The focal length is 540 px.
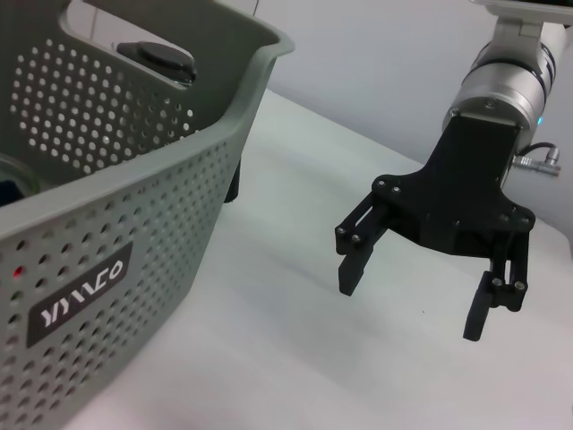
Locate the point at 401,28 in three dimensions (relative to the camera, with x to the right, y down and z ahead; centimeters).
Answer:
(18.3, -28.8, 83.0)

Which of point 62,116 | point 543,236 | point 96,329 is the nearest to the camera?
point 96,329

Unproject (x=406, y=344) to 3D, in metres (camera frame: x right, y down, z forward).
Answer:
(0.099, 0.099, 0.431)

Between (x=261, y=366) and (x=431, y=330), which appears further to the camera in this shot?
(x=431, y=330)

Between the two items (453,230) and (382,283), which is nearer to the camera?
(453,230)

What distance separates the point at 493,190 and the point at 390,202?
0.061 meters

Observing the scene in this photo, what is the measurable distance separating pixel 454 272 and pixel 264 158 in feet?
0.822

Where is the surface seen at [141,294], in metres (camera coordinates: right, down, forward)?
(-0.071, 0.039, 0.279)

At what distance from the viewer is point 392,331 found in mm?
440

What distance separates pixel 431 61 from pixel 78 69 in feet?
1.941

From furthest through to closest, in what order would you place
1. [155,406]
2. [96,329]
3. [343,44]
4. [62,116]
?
[343,44], [62,116], [155,406], [96,329]

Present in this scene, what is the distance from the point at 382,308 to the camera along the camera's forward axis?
463 mm

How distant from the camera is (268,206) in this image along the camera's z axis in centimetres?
54.7

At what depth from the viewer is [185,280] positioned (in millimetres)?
354

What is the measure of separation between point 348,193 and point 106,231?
466 millimetres

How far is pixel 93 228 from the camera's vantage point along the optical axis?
0.198 meters

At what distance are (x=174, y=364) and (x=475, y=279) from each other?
1.177ft

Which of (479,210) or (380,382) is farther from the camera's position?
(380,382)

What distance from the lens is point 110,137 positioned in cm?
40.4

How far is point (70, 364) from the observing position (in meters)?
0.237

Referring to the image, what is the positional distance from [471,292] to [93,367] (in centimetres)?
39.4

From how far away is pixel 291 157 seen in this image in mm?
682

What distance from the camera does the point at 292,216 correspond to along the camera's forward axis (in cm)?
54.9
